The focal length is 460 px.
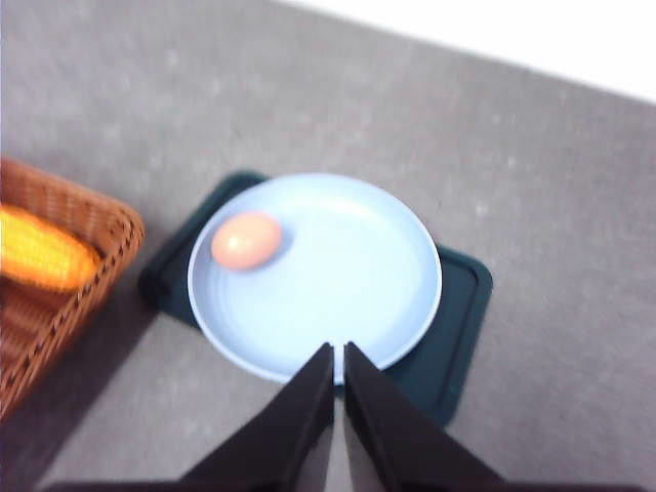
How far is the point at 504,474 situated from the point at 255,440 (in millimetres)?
298

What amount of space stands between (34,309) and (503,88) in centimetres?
56.1

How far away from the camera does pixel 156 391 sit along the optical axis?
0.333m

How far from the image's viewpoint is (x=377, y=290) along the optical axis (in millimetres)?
385

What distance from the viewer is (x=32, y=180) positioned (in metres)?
0.368

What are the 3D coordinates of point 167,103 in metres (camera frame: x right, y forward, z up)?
(-0.193, 0.532, 0.162)

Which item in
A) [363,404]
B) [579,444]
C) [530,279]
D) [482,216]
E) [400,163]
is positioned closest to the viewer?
[363,404]

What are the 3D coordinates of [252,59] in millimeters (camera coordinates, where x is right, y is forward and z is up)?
(-108, 597, 237)

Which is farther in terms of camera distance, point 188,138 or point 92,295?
point 188,138

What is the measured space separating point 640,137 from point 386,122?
0.988 feet

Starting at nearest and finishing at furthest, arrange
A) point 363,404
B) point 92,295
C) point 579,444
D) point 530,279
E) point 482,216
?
point 363,404 → point 92,295 → point 579,444 → point 530,279 → point 482,216

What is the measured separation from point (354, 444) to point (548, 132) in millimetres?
540

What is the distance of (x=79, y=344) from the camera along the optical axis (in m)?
0.350

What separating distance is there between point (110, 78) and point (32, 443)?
41.7 cm

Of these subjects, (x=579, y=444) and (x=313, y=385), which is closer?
(x=313, y=385)

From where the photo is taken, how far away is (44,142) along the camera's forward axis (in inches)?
18.89

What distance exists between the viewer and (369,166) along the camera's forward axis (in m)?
0.491

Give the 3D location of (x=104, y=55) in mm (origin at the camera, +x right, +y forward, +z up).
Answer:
(-290, 580, 235)

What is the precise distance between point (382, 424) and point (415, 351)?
29.0cm

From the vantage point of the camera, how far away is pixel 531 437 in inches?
13.04

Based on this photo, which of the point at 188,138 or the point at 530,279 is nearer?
the point at 530,279

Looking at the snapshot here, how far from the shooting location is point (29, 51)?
0.576 m

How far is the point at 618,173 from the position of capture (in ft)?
1.675
